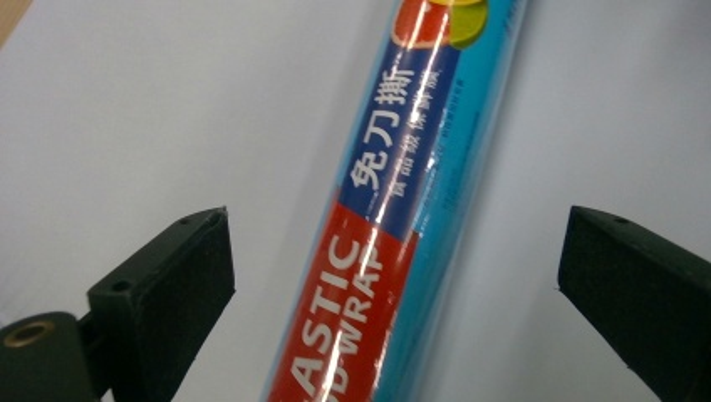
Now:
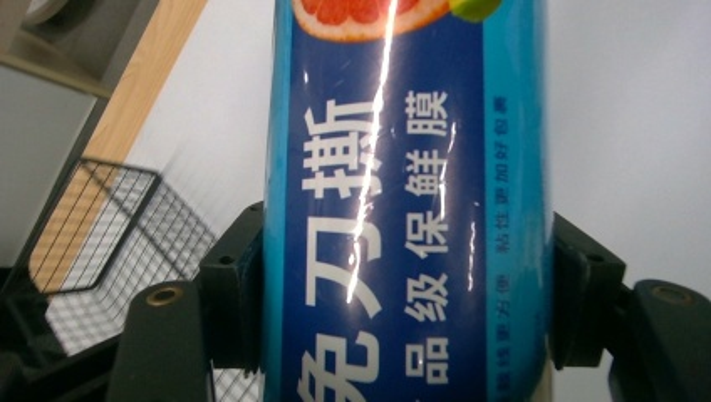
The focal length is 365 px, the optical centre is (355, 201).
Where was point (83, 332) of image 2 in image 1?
out of view
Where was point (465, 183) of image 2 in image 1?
moved
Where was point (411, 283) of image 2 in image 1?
moved
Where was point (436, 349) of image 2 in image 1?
moved
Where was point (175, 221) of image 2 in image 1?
out of view
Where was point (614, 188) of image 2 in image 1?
[497, 255]
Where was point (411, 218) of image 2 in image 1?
moved
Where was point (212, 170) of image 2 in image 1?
[16, 237]
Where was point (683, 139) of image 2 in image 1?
[563, 196]
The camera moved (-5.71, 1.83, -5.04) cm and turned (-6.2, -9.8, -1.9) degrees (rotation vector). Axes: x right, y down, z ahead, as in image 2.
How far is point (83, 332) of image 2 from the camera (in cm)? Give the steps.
In image 1: out of view, so can't triangulate
Estimated depth ≈ 39.9 cm
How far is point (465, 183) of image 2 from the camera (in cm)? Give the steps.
In image 1: it moved, so can't triangulate
Estimated depth ≈ 5.6 cm
